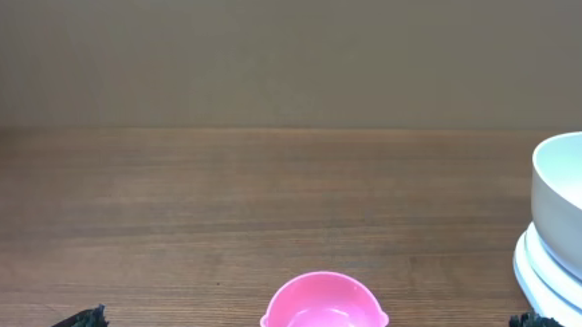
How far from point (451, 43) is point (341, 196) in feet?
0.88

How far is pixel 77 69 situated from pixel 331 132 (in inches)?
13.87

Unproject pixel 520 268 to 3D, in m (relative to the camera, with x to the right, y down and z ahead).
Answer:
(0.179, 0.082, 0.323)

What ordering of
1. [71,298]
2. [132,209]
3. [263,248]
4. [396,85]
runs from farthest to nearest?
[396,85] > [132,209] > [263,248] > [71,298]

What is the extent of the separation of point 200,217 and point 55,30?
1.132 feet

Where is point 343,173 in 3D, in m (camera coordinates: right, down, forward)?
(0.062, 0.012, 0.501)

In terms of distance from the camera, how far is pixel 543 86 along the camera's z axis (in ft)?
1.89

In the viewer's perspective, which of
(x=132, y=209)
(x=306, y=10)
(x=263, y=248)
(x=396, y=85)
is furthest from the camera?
(x=396, y=85)

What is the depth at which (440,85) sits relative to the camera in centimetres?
58.7

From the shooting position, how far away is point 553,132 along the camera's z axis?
593 mm

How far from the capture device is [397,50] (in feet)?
1.87

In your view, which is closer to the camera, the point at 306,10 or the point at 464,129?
the point at 306,10

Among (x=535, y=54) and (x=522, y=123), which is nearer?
(x=535, y=54)

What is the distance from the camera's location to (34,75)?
0.62 meters

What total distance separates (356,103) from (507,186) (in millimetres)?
232

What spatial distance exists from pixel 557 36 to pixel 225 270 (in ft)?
1.67

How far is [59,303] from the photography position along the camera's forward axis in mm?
335

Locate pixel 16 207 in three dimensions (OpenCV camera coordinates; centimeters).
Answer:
(-27.7, 4.5, 45.8)

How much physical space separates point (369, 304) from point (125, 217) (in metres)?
0.26

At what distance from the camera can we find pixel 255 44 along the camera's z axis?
1.902 ft

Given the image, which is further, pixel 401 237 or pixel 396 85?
pixel 396 85

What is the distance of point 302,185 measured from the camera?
1.579 ft

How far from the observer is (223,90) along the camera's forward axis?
2.000 ft
